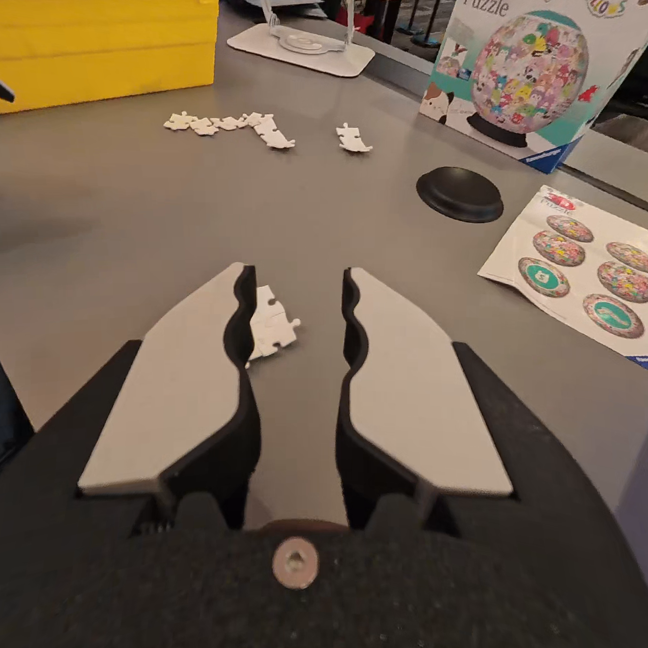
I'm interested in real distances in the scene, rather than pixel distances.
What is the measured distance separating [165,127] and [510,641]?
0.47m

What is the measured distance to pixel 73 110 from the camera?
387 millimetres

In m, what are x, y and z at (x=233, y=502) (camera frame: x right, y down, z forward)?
(-0.046, 0.087, 0.188)

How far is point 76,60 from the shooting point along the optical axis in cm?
36.3

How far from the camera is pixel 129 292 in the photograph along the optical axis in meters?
0.25

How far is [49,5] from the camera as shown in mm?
317

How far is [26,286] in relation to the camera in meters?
0.24

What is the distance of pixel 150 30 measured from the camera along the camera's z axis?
38.4cm

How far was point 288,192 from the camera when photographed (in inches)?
14.01

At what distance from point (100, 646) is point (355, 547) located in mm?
31

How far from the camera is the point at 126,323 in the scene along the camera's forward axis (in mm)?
238

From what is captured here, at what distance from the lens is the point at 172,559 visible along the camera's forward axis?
0.164 feet

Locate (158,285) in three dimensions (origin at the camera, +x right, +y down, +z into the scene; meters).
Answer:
(-0.121, -0.029, 0.262)

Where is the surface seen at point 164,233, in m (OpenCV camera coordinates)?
(-0.132, -0.075, 0.294)
